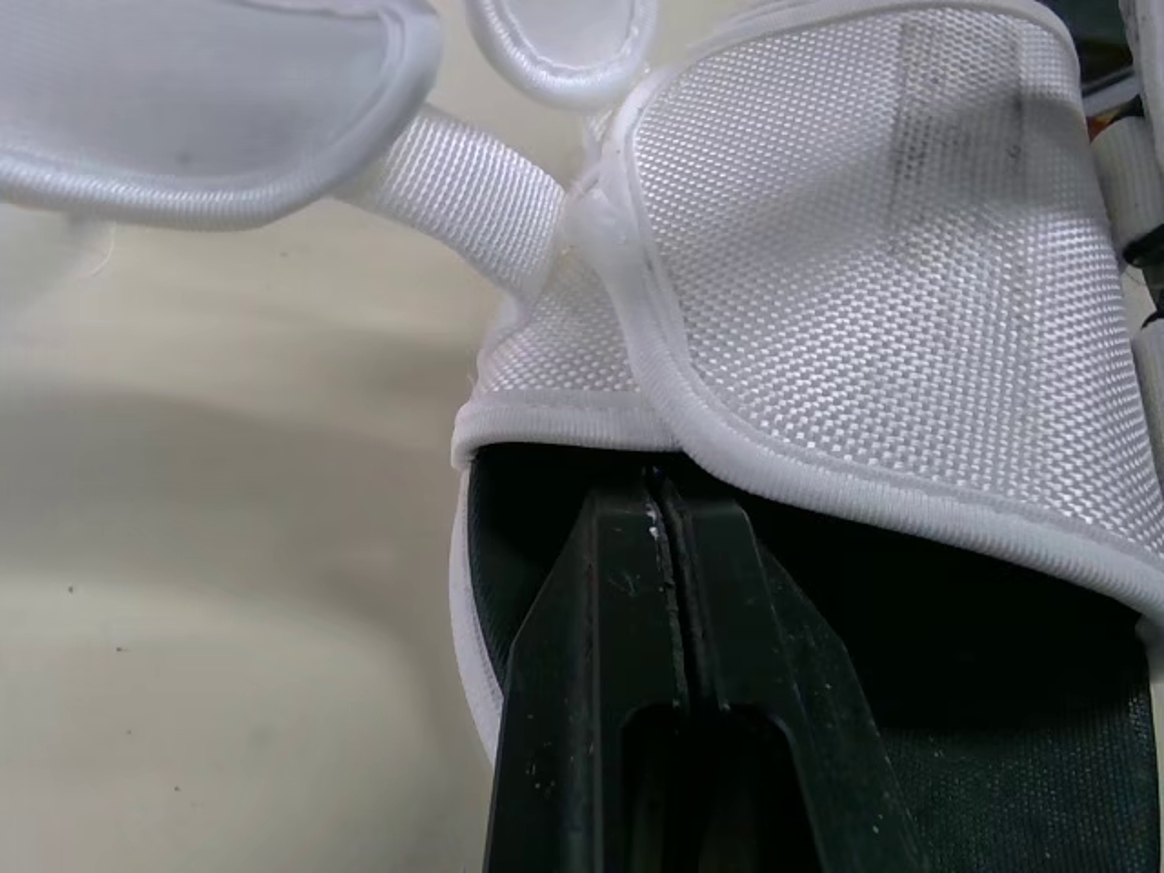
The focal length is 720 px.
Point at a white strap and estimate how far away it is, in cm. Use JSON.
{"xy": [450, 180], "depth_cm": 9.4}
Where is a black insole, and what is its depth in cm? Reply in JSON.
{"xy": [1021, 768], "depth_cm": 8.4}
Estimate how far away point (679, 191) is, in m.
0.098
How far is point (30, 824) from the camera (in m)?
0.084
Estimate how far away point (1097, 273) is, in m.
0.086
